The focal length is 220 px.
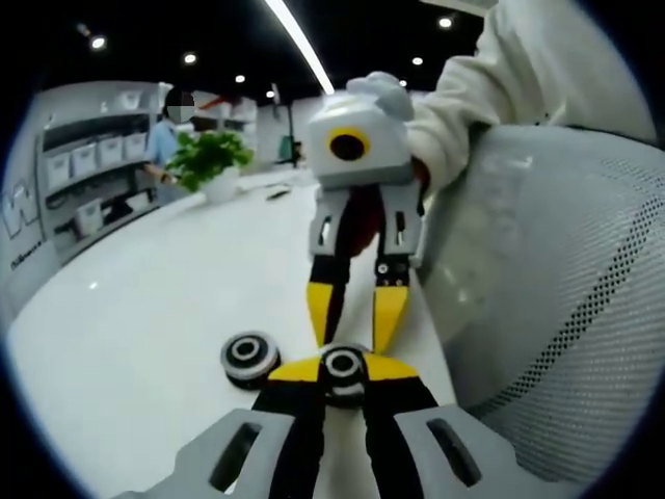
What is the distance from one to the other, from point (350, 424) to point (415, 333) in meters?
0.090

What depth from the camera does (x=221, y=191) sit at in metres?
0.734

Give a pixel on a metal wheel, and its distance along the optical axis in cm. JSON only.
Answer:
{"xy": [343, 364], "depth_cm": 12.7}

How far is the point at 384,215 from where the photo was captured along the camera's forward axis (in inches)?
6.16

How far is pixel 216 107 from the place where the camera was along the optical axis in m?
2.580

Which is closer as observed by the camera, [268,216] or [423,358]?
[423,358]

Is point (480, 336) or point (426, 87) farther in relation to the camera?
point (426, 87)

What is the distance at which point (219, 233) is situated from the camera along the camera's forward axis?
0.411 meters

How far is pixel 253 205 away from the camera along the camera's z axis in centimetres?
61.6

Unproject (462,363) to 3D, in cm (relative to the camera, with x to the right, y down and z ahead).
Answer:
(11.3, 9.8, 15.9)

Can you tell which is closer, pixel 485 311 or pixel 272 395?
pixel 272 395

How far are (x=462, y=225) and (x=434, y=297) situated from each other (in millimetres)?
91

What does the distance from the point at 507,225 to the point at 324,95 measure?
5439 mm

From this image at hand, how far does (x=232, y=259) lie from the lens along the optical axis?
297mm

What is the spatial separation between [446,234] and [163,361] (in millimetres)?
329

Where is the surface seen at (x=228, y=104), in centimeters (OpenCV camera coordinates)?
(-186.9, -255.8, 277.5)

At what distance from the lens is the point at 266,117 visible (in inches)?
159.19

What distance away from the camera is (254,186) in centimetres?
101.4
